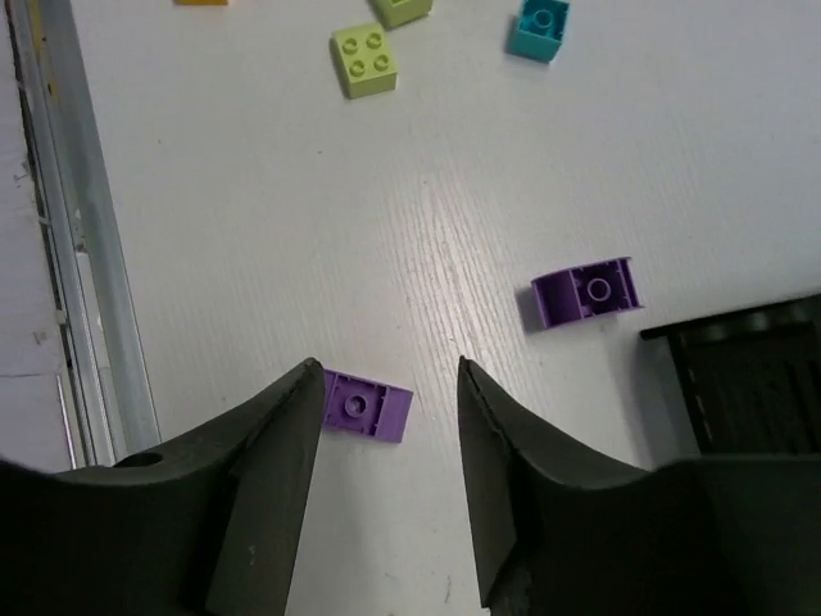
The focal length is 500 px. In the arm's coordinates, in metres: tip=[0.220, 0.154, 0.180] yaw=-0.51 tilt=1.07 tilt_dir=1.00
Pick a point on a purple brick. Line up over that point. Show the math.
Purple brick: at (366, 407)
Where the gripper would land: (369, 388)
Error right in the image ≈ -0.001 m
Error up in the image ≈ -0.011 m
Image right, in the arm's axes = (cos(yaw), sin(yaw)) = (cos(-0.51), sin(-0.51)) = (0.873, -0.488)
Image up, in the arm's axes = (-sin(yaw), cos(yaw)) = (0.488, 0.873)
Move = error right × image right + error up × image up = -0.001 × (0.873, -0.488) + (-0.011) × (0.488, 0.873) = (-0.006, -0.009) m
Target = tip + move = (0.220, 0.154) + (-0.006, -0.009) = (0.214, 0.145) m
Length of the move = √((-0.006)² + (-0.009)²) = 0.011 m
Lined up to begin with (within 0.02 m)? 0.011 < 0.02, so yes
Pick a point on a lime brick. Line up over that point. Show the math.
Lime brick: at (366, 63)
Where the gripper would land: (369, 388)
Error right in the image ≈ -0.008 m
Error up in the image ≈ 0.206 m
Image right, in the arm's axes = (cos(yaw), sin(yaw)) = (cos(-0.51), sin(-0.51)) = (0.873, -0.488)
Image up, in the arm's axes = (-sin(yaw), cos(yaw)) = (0.488, 0.873)
Move = error right × image right + error up × image up = -0.008 × (0.873, -0.488) + 0.206 × (0.488, 0.873) = (0.094, 0.184) m
Target = tip + move = (0.220, 0.154) + (0.094, 0.184) = (0.314, 0.338) m
Length of the move = √(0.094² + 0.184²) = 0.207 m
Lined up to begin with (within 0.02 m)? 0.207 ≥ 0.02, so no
